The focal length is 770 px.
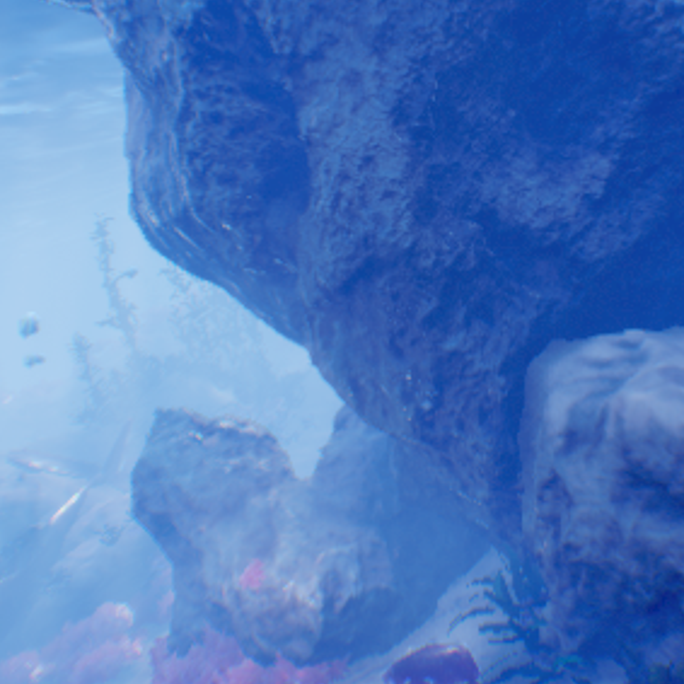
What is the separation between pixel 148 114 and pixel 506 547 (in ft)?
25.8

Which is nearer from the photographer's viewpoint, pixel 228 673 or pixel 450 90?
pixel 450 90

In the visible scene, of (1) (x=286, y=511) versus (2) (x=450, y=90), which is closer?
(2) (x=450, y=90)

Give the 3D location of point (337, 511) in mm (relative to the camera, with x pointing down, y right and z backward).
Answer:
(2379, 55, -12479)

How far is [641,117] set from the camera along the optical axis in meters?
8.46

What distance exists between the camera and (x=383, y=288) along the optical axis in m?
9.05

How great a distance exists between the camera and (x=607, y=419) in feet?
24.7

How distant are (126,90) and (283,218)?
4.74 meters

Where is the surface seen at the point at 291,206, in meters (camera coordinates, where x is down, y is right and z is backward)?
(-1.78, -0.60, -9.97)

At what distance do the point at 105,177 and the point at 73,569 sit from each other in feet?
110

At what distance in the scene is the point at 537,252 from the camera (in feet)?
29.7

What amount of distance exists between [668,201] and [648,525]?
155 inches

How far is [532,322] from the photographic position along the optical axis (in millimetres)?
9095

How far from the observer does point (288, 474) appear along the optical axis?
13.3m

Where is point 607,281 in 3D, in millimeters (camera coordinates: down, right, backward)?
(-749, 3297, -9194)

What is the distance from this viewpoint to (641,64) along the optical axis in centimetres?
809

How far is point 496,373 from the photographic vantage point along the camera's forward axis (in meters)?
9.03

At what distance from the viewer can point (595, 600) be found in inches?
324

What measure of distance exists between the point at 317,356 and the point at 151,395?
2087 centimetres

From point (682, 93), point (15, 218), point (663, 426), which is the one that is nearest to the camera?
point (663, 426)

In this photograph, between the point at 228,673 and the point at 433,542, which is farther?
the point at 433,542

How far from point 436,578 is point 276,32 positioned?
8.07 metres

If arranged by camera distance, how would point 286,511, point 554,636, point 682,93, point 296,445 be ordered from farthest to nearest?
point 296,445 → point 286,511 → point 554,636 → point 682,93
